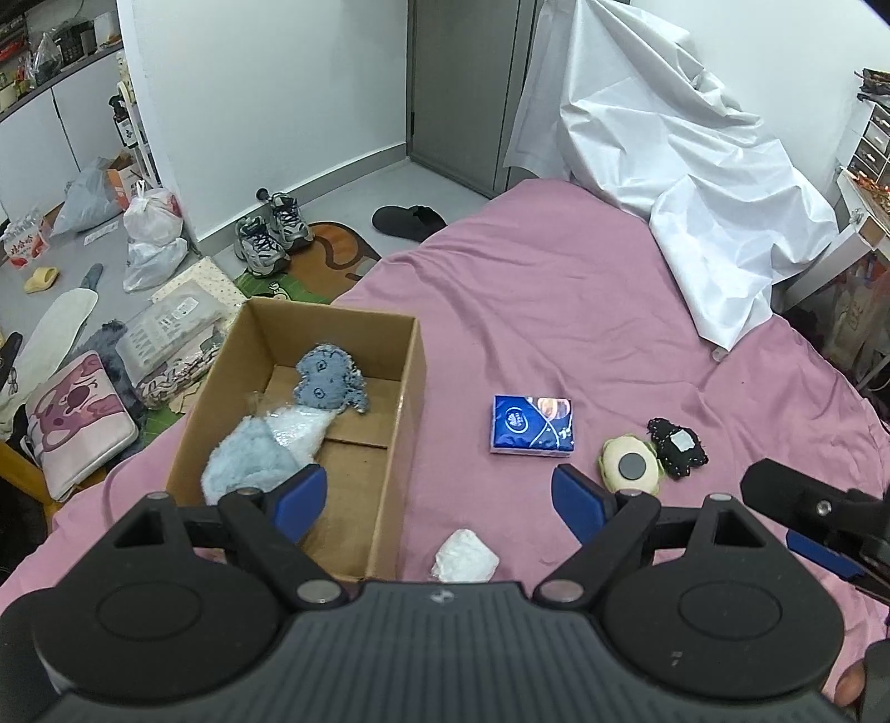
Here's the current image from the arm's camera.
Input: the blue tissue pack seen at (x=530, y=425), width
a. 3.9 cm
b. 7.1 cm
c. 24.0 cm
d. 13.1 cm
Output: b
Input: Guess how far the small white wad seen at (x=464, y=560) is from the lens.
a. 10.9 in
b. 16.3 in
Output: a
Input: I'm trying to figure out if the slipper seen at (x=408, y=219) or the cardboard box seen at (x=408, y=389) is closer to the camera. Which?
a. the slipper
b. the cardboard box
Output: b
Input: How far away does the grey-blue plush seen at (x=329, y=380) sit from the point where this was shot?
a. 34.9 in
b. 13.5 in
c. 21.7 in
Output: b
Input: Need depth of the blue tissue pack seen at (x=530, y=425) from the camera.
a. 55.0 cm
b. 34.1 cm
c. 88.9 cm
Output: b
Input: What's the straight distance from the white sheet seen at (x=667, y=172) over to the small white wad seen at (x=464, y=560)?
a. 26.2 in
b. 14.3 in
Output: a
